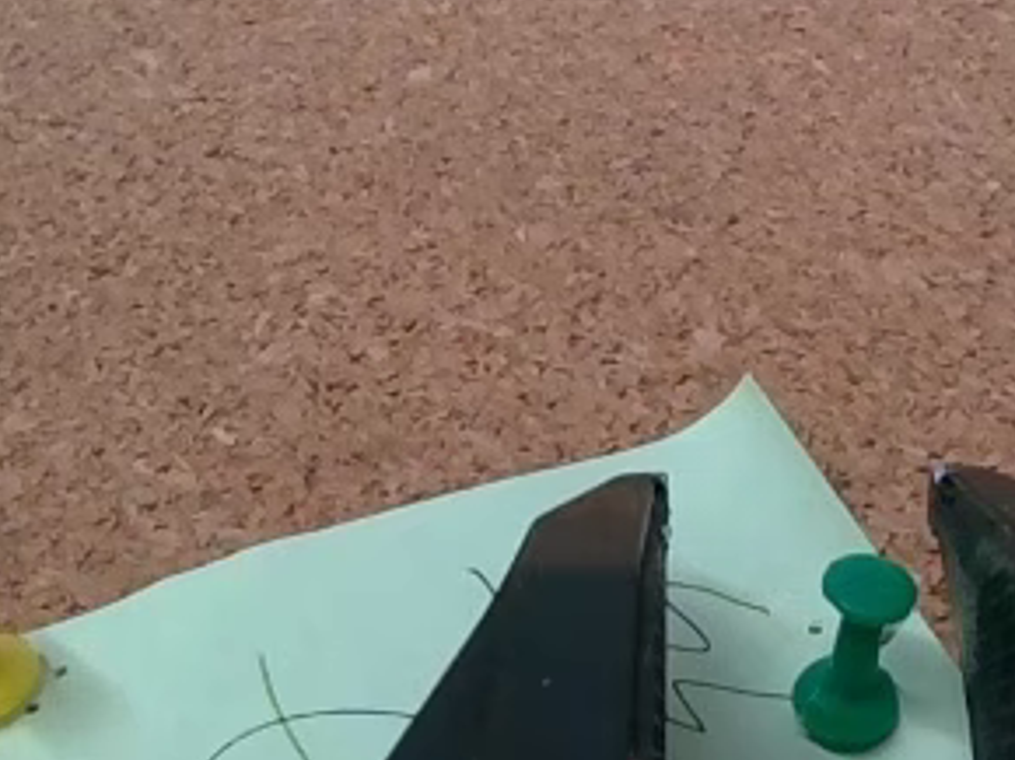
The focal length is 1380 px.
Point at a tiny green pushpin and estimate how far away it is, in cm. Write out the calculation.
Position in the image: (841, 698)
Opposite edges: (838, 751), (868, 554)
Apparent size = √((868 - 838)² + (751 - 554)²) = 199 px
Physical size ≈ 1.5 cm
Depth = focal length × physical size / apparent size = 1380 × 1.5 / 199 = 10.4 cm
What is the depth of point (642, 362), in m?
0.132
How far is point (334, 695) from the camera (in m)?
0.104
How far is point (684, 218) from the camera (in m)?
0.148
